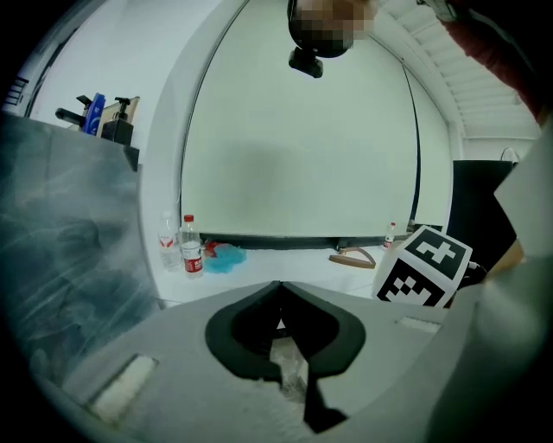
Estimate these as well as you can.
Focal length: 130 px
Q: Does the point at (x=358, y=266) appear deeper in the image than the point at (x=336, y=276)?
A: yes
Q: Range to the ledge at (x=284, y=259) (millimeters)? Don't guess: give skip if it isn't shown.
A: Estimated at 649mm.
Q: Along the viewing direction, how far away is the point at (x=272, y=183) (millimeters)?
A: 565mm or so.
